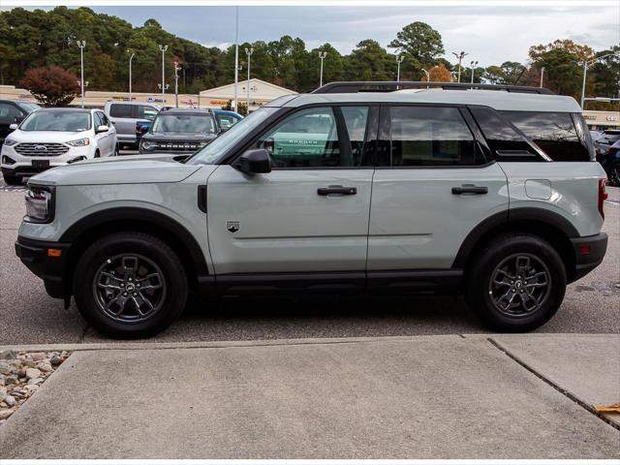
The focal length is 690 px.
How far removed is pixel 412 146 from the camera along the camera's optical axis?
17.7 feet

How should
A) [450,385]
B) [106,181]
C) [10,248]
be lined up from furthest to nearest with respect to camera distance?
[10,248], [106,181], [450,385]

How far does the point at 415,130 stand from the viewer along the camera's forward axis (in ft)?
17.7

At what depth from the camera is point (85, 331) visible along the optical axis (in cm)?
542

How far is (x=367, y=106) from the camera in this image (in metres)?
5.41

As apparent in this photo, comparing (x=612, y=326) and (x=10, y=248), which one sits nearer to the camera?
(x=612, y=326)

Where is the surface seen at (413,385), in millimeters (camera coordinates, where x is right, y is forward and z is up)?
(622, 4145, -920)

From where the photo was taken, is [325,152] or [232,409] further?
[325,152]

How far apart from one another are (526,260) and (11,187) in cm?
1281

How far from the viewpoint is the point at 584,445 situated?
344 centimetres

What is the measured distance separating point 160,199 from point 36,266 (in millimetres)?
1079

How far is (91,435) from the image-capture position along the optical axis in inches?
135

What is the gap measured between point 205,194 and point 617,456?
3.18 m

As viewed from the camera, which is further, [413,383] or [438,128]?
[438,128]

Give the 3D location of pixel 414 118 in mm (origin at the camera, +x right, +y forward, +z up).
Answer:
(821, 5418, 897)

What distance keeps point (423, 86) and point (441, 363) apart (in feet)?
8.44

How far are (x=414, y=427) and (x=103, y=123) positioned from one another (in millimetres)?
15119

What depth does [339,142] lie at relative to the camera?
532cm

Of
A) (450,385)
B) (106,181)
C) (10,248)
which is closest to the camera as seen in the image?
(450,385)

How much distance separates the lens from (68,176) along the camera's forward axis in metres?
5.12

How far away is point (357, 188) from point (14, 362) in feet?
8.83

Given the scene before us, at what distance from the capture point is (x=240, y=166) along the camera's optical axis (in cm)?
513

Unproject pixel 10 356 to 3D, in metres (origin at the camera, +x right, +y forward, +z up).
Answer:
(-2.00, 4.58, -0.83)
